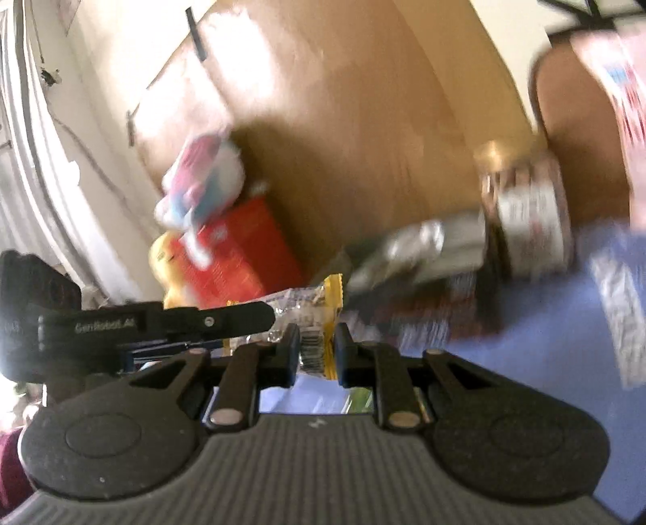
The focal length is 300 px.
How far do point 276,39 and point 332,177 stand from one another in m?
0.224

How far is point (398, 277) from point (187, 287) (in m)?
0.471

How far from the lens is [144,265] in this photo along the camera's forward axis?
0.743 metres

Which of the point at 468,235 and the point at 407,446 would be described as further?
the point at 468,235

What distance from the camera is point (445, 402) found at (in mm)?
61

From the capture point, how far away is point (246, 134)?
46.3 cm

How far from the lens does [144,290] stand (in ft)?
2.415

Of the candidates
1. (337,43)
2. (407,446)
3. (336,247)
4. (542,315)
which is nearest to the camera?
(407,446)

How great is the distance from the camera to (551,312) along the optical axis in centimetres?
20.7

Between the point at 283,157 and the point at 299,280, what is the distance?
0.681ft

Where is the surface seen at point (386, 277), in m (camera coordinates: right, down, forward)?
(0.065, 0.017, 0.268)

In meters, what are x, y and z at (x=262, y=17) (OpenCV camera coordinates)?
(-0.074, -0.344, 0.323)

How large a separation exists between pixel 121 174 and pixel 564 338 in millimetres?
973

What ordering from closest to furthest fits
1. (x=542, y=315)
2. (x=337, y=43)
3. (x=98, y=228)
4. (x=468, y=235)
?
1. (x=542, y=315)
2. (x=468, y=235)
3. (x=337, y=43)
4. (x=98, y=228)

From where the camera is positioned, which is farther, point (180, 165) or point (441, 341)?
point (180, 165)

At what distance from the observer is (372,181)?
40.8 cm

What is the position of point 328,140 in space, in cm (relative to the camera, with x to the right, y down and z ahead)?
(1.9, -16.7, 40.2)

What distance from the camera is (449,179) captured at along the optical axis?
1.157ft

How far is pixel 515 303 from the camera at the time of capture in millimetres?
248

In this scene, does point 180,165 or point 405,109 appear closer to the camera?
point 405,109

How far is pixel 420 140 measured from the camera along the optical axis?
34.2 centimetres

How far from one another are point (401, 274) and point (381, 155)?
7.61 inches

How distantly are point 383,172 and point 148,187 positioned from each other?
0.599 meters
